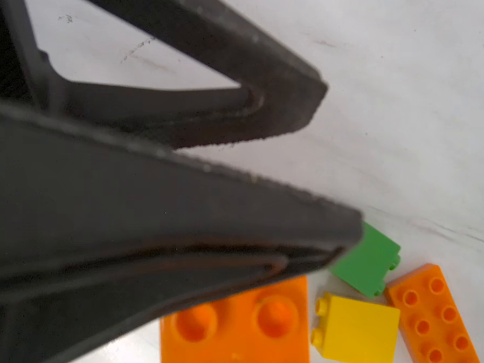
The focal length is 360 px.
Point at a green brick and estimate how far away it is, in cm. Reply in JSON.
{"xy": [367, 261], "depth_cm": 19.5}
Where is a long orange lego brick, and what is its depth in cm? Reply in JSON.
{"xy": [235, 351], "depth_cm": 8.0}
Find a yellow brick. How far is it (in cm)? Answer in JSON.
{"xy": [358, 331], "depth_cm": 19.4}
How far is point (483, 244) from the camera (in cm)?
21.3
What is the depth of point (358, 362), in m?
0.194
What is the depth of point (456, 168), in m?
0.214
